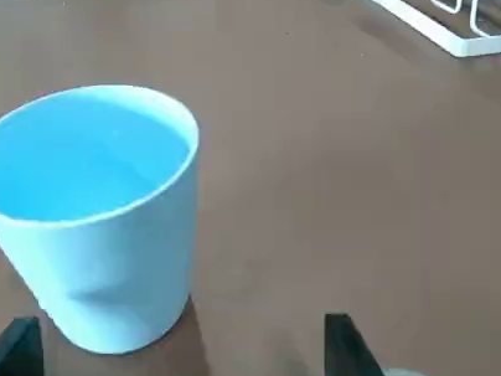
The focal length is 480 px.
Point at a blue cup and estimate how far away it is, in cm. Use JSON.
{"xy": [78, 180], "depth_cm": 20.1}
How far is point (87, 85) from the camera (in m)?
0.37
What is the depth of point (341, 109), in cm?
31.9
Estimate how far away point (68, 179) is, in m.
0.20
